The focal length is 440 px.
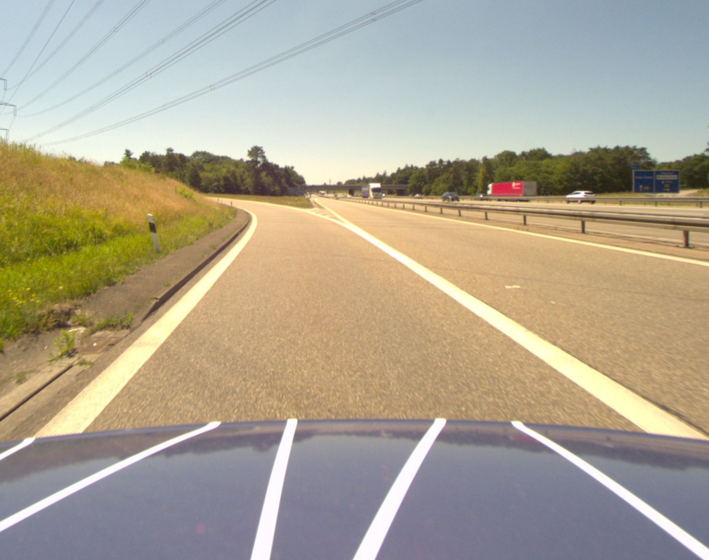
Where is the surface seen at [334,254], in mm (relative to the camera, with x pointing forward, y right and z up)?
(12712, -658, 765)

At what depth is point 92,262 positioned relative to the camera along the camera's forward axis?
850 cm

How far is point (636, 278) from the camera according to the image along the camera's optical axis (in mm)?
9410

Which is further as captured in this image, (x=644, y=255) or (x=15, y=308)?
(x=644, y=255)

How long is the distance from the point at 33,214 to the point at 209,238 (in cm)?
583

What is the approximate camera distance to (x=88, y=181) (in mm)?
17488

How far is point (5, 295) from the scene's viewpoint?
5.51 m

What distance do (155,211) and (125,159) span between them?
55.2 metres

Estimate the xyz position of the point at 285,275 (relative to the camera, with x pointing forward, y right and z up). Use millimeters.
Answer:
(8965, -1460, 111)

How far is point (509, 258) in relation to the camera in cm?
1177

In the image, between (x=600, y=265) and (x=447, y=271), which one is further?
(x=600, y=265)

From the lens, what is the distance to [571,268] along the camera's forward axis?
33.5 ft

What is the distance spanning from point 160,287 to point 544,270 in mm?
7851

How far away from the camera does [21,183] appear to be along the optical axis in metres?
12.1

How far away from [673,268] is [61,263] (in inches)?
491

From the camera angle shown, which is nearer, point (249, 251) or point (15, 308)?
point (15, 308)

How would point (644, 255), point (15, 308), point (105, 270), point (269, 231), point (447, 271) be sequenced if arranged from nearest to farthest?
point (15, 308), point (105, 270), point (447, 271), point (644, 255), point (269, 231)

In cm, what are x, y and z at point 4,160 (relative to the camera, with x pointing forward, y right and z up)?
(1291, -1194, 391)

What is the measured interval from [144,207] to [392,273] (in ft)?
39.1

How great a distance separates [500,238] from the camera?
641 inches

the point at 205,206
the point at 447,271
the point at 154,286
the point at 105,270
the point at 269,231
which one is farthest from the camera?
the point at 205,206

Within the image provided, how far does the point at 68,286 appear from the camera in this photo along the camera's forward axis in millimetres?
6351

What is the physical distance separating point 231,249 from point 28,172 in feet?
26.8
